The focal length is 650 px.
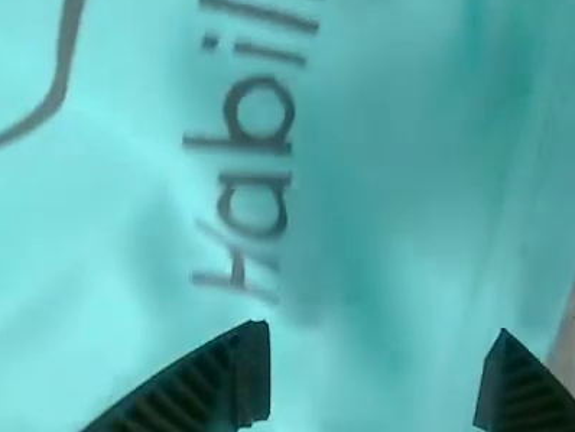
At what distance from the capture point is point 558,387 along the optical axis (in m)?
0.105

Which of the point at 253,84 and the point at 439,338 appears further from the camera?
the point at 439,338

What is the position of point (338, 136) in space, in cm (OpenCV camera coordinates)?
(0.9, -1.4, 11.3)

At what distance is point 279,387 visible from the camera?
134 millimetres

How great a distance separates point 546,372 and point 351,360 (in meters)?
0.038

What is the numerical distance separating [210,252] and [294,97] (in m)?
0.032

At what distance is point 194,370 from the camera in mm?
113

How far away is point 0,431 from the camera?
13.7 centimetres

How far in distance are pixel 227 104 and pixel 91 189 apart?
2.9 cm

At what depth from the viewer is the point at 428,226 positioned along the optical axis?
0.121 m

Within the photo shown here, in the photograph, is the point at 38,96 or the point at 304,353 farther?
the point at 304,353

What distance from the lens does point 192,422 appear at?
10.1cm

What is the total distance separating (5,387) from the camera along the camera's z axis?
13.3 centimetres

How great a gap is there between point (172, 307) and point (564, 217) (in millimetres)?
76

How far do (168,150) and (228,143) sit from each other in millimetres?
10

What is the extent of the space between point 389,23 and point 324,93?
0.050 ft

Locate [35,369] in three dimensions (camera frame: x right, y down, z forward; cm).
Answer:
(-5.0, 3.0, 13.1)

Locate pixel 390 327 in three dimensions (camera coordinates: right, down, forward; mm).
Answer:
(21, 22, 128)

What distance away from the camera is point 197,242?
119 millimetres

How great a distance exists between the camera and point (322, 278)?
0.405 ft

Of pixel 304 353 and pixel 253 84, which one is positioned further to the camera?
pixel 304 353
